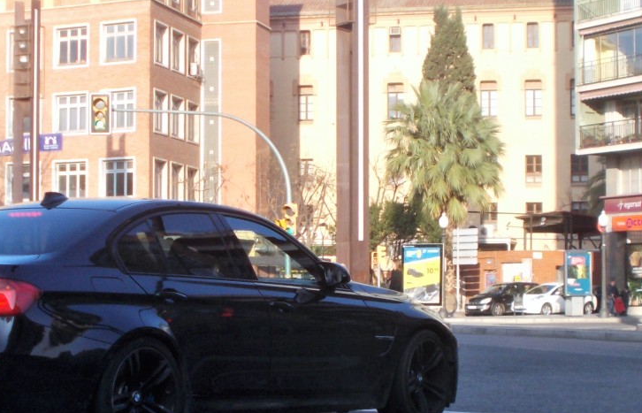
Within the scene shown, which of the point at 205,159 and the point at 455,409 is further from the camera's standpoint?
the point at 205,159

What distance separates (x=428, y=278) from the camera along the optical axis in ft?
144

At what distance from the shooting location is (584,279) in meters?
52.3

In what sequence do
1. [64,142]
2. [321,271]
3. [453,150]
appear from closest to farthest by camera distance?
[321,271] → [453,150] → [64,142]

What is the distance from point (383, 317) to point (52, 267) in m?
2.75

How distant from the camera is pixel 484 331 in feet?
103

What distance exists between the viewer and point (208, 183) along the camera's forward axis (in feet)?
220

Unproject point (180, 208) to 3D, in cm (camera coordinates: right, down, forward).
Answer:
(-83, 1, 751)

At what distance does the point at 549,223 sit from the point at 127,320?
62.4 metres

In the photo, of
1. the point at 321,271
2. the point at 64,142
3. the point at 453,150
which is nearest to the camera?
the point at 321,271

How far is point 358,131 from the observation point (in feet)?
129

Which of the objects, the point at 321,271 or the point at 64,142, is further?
the point at 64,142

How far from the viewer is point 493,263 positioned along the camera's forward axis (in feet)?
225

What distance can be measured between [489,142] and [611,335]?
27.5 m

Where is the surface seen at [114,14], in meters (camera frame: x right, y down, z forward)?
(-10.26, -9.55, 62.79)

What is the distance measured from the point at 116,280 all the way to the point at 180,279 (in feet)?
1.68

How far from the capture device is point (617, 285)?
185ft

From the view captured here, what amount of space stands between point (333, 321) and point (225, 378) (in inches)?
42.5

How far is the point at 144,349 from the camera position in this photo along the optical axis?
22.1 feet

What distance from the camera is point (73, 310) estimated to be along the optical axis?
643 cm

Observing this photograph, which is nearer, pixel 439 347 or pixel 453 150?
pixel 439 347

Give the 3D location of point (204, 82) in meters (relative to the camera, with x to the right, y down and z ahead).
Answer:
(-6.43, -6.85, 70.21)

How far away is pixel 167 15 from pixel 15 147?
87.4 feet
